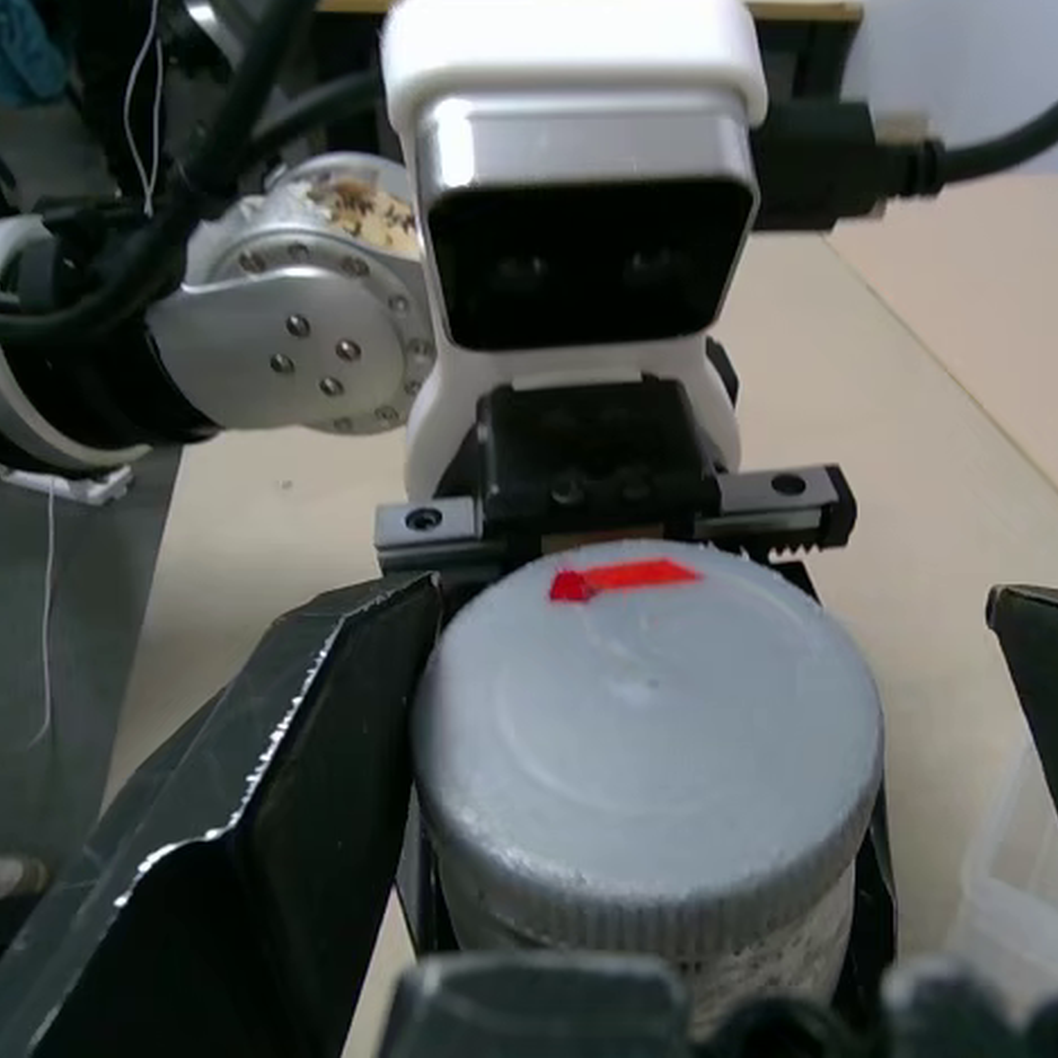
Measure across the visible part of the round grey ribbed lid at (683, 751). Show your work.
True size ≈ 4.5 cm
Endpoints: (412, 720), (878, 774)
Size in pixels = √((878 - 412)² + (774 - 720)²) = 469 px
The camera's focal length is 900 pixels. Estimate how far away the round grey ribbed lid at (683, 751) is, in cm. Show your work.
Distance from the camera = focal length × true size / size in pixels = 900 × 4.5 / 469 = 8.6 cm
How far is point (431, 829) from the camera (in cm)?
8.1
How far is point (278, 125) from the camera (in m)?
0.14
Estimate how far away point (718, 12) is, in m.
0.11
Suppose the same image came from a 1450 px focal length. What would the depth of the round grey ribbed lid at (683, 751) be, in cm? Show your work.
Distance from the camera = focal length × true size / size in pixels = 1450 × 4.5 / 469 = 13.9 cm
